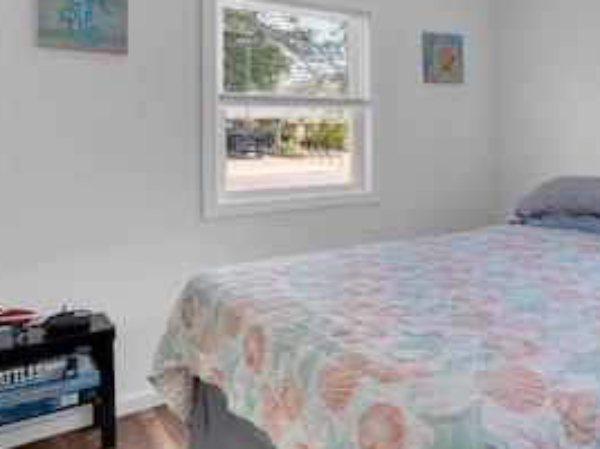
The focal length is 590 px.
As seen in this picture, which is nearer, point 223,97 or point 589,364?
point 589,364

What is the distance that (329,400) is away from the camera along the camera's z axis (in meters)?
1.46

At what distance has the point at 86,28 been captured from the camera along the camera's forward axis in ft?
9.56

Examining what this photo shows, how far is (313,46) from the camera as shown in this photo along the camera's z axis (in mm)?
3506

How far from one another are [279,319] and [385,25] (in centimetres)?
241

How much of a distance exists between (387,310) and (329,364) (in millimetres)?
355

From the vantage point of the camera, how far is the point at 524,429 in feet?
3.81

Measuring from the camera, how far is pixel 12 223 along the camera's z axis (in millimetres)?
2918

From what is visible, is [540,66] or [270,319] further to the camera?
[540,66]

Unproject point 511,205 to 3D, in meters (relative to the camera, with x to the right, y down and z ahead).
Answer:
(1.51, -0.12, 4.06)

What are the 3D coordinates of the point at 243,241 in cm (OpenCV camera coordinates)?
(-26, 7, 339)

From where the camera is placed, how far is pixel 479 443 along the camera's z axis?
3.68 feet

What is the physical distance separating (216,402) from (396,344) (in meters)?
0.89

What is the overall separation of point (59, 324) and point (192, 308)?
739 millimetres

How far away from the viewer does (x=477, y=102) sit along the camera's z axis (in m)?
4.03

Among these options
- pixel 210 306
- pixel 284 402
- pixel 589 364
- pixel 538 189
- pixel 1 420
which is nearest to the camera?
pixel 589 364

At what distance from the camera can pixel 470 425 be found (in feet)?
3.77

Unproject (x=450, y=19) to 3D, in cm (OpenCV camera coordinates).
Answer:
(102, -141, 382)

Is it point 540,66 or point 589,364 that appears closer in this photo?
point 589,364

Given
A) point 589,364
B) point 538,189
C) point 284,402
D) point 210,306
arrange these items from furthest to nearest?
1. point 538,189
2. point 210,306
3. point 284,402
4. point 589,364

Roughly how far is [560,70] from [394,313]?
250 centimetres

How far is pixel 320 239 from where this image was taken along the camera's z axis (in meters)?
3.60

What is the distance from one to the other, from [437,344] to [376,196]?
2.24 metres
